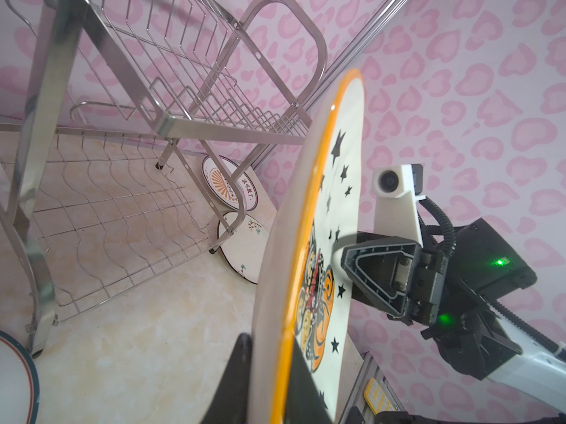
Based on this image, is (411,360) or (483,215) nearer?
(483,215)

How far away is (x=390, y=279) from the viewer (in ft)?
0.74

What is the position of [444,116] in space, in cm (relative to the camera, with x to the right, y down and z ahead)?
(41.8, -23.3, 65.5)

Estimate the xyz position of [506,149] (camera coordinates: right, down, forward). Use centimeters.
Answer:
(52.3, -13.8, 60.2)

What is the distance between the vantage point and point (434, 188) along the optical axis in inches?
26.62

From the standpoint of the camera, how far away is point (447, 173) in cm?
66.0

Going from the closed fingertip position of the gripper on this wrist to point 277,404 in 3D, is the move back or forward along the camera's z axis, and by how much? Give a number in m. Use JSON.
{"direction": "back", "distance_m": 0.035}

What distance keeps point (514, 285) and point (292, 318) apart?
0.30 meters

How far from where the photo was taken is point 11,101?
36.1cm

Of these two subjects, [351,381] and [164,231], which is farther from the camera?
[351,381]

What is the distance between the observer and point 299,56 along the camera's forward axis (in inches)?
25.73

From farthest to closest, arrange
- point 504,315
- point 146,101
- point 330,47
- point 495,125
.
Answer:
point 330,47 > point 495,125 > point 504,315 > point 146,101

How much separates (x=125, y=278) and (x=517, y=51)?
92.1 centimetres

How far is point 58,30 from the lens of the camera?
106 mm

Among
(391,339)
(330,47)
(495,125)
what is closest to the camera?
(495,125)

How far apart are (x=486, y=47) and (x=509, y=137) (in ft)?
0.68

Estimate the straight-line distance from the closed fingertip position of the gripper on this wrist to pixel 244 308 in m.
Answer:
0.44

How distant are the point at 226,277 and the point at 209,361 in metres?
0.16

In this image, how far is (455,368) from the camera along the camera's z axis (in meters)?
0.28

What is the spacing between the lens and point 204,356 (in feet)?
1.26

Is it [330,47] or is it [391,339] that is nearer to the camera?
[330,47]

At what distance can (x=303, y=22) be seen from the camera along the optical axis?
337 mm

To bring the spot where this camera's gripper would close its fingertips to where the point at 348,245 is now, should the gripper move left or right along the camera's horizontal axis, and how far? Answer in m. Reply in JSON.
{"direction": "right", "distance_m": 0.064}

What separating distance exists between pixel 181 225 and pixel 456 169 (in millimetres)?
696

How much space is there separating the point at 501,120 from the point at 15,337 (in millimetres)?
949

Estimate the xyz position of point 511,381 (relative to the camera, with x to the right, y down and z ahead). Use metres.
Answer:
(0.248, 0.172, 0.279)

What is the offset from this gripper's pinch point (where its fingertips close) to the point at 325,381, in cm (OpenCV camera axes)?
(3.9, 6.6, 8.3)
